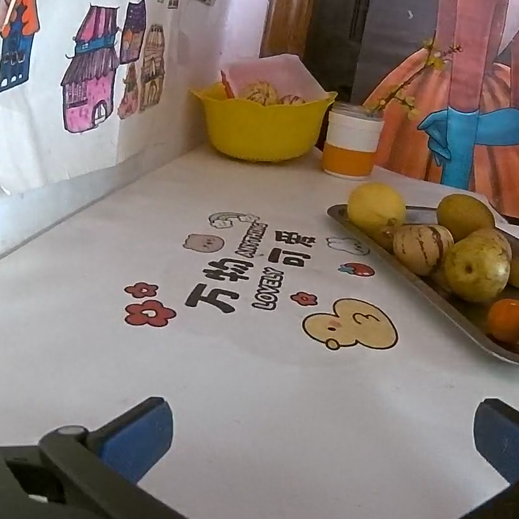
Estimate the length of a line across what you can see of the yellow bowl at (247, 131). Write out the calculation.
Physical size ≈ 16.5 cm
Opposite edges: (206, 119), (320, 129)
Apparent size = √((320 - 206)² + (129 - 119)²) = 114 px
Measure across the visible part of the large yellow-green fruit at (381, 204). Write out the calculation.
Physical size ≈ 5.5 cm
Opposite edges: (347, 216), (402, 197)
Apparent size = √((402 - 347)² + (216 - 197)²) = 58 px
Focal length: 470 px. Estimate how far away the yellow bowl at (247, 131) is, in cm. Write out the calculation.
Depth = focal length · physical size / apparent size = 470 · 16.5 / 114 = 68.0 cm
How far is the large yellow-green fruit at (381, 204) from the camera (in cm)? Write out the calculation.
Depth = focal length · physical size / apparent size = 470 · 5.5 / 58 = 44.6 cm
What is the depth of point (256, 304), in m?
0.30
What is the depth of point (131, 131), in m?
0.44
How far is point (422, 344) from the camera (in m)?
0.29
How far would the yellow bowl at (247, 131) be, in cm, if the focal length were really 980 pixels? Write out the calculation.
Depth = focal length · physical size / apparent size = 980 · 16.5 / 114 = 141.8 cm
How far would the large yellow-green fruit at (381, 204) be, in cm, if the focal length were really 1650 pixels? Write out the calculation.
Depth = focal length · physical size / apparent size = 1650 · 5.5 / 58 = 156.5 cm
